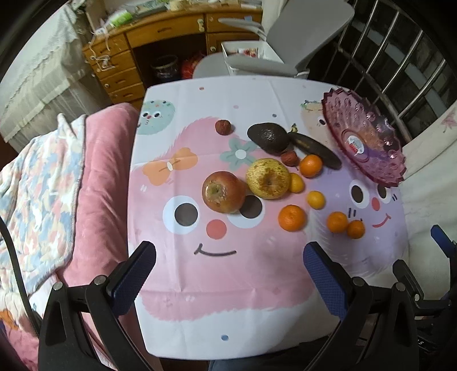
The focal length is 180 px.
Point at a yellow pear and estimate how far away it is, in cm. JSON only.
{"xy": [267, 177], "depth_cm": 26.2}
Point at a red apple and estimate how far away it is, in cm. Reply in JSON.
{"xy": [222, 191], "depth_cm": 25.6}
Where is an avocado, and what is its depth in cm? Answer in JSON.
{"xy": [270, 137], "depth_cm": 29.6}
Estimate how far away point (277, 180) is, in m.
0.263
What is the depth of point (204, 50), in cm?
110.5
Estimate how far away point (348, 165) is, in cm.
33.3
